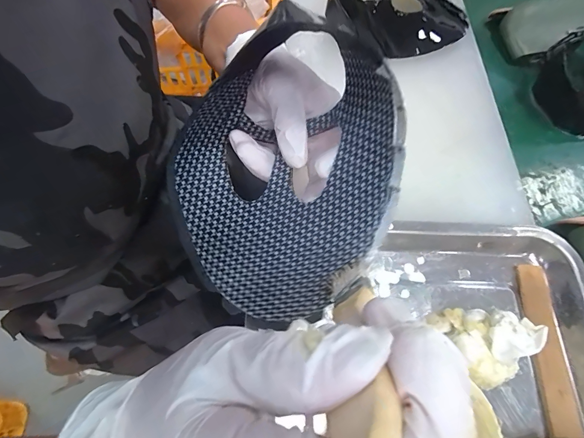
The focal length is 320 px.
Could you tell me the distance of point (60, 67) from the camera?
0.618 ft

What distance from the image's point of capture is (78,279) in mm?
309

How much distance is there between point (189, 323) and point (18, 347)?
0.32 m

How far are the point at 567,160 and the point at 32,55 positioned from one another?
0.57 meters

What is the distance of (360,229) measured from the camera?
198 mm

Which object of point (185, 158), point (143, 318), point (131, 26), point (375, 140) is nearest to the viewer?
point (375, 140)

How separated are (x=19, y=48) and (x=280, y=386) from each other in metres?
0.21

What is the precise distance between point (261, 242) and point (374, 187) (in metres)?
0.08

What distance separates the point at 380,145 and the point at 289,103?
0.07 m

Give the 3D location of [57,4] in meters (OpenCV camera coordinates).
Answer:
(-0.137, -0.125, 0.183)

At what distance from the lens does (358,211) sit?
0.20m

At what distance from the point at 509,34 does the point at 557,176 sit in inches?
8.58

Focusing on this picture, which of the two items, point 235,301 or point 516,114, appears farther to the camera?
point 516,114

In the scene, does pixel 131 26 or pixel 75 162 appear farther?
pixel 131 26

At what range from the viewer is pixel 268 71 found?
8.55 inches

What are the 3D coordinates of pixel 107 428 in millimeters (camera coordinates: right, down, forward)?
(-71, 80, 116)

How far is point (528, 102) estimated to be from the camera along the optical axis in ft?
1.51

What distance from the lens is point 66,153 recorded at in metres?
0.20

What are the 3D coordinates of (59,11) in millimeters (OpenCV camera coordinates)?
(-137, -122, 185)

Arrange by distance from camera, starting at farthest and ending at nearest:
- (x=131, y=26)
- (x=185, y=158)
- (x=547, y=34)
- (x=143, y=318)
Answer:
(x=547, y=34) > (x=143, y=318) > (x=131, y=26) > (x=185, y=158)

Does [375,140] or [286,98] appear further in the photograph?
[286,98]

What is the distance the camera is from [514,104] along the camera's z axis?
476mm

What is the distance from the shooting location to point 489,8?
0.59 meters
